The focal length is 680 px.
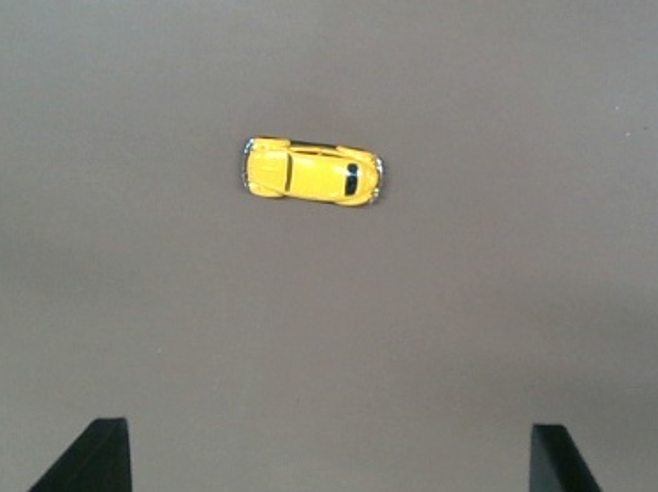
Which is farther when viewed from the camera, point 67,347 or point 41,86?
point 67,347

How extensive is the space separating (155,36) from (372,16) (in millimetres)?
177

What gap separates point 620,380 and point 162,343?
0.398 metres

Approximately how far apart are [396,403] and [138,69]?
0.359 meters

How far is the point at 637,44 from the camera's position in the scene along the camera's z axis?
51.6 centimetres

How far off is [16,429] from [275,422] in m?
0.235

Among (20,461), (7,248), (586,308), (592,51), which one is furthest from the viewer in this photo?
(20,461)

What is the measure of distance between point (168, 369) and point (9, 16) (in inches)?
12.82

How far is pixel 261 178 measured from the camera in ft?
1.790

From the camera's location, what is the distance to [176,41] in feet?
1.817

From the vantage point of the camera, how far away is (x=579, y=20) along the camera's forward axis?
1.694 ft

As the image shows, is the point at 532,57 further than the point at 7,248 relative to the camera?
No

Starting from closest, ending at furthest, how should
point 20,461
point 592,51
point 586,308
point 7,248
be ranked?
1. point 592,51
2. point 586,308
3. point 7,248
4. point 20,461

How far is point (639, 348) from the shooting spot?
57.1cm

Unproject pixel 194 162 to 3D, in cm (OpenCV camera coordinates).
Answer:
(-11.2, -7.1, 57.6)

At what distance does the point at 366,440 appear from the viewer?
0.616 m

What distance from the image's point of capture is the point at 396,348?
595 millimetres

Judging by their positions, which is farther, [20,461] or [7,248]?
[20,461]

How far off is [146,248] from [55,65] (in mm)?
169

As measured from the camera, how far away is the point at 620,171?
0.540 metres

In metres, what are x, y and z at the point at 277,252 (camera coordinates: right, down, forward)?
(-0.043, 0.004, 0.586)

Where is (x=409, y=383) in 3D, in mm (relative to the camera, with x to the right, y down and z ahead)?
(71, 119, 600)

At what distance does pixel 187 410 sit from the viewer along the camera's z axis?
62.7cm
